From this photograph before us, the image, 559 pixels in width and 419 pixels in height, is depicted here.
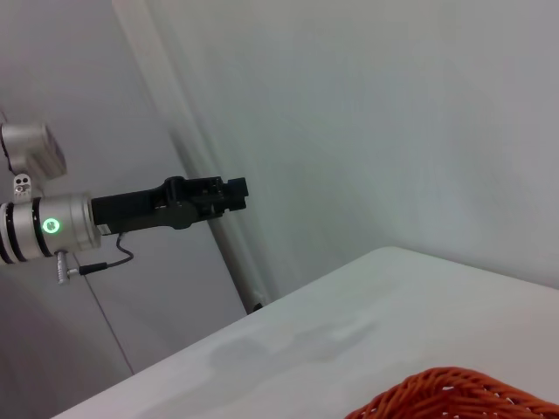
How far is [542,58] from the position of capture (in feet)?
1.53

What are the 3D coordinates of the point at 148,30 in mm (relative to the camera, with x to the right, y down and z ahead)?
(-395, -526, 1549)

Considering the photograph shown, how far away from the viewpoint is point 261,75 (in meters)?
1.00

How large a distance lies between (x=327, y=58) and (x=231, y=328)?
1.353ft

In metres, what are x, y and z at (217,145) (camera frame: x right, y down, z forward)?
(-0.186, -0.181, 1.443)

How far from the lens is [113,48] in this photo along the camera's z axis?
4.896ft

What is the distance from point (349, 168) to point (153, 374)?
16.57 inches

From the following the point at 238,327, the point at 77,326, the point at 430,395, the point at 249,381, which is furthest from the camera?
the point at 77,326

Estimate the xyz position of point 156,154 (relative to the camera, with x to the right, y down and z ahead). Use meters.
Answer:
(-0.382, -0.169, 1.581)

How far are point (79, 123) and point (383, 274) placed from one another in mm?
1108

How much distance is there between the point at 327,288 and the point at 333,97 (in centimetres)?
28.8

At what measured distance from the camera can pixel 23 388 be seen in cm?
167.8

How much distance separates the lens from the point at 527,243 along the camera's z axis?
57.1cm

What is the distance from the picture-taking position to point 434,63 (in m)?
0.59

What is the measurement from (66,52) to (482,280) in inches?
50.64

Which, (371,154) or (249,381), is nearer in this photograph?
(249,381)

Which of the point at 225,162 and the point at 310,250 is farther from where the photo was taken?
the point at 225,162

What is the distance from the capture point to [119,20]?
1.52 meters

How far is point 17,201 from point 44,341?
4.547ft

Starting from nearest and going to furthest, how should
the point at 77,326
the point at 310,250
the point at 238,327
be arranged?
the point at 238,327
the point at 310,250
the point at 77,326

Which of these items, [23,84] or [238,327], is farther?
[23,84]

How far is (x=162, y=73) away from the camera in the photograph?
161.0 cm

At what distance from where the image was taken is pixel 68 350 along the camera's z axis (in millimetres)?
1676
